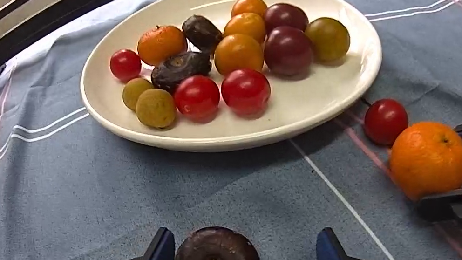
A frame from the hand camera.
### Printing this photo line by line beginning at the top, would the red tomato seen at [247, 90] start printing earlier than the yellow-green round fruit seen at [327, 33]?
No

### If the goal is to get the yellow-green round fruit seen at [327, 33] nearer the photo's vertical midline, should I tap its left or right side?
Right

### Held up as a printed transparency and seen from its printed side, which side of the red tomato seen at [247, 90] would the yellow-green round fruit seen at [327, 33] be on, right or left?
Right

